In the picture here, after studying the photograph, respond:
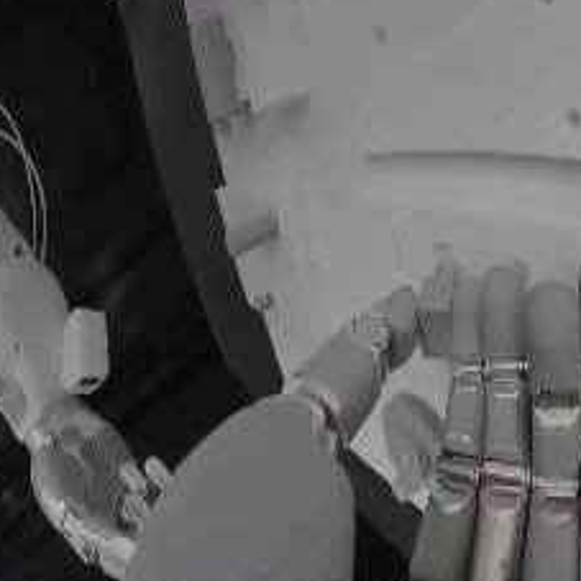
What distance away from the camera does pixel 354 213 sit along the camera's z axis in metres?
0.194

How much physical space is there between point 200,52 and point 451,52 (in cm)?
18.0

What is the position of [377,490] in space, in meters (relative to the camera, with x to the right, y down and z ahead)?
(0.086, 0.166, 0.328)

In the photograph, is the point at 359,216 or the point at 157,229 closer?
the point at 359,216

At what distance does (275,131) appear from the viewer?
0.796 feet

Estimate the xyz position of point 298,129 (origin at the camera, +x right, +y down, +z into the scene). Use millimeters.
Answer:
(2, -81, 218)

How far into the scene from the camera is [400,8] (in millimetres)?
124

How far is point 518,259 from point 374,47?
9.6cm

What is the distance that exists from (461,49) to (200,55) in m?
0.184

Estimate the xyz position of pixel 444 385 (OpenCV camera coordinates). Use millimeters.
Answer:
(85, 41, 178)

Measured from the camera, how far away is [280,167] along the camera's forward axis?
0.250m

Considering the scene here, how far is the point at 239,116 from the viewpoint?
0.288 meters

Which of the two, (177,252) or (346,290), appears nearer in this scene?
(346,290)

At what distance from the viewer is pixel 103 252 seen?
1.309 meters

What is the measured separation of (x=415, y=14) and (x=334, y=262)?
0.133 meters

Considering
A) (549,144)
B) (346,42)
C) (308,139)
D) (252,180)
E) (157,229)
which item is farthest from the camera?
(157,229)

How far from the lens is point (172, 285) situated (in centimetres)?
145.1

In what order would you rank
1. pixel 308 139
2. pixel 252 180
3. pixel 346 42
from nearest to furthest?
1. pixel 346 42
2. pixel 308 139
3. pixel 252 180

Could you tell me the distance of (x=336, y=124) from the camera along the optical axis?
184mm

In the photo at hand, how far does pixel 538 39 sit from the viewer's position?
0.271 ft

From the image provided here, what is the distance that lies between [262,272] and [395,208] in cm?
18.5

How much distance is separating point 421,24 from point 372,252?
98 mm

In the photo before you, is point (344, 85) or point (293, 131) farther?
point (293, 131)
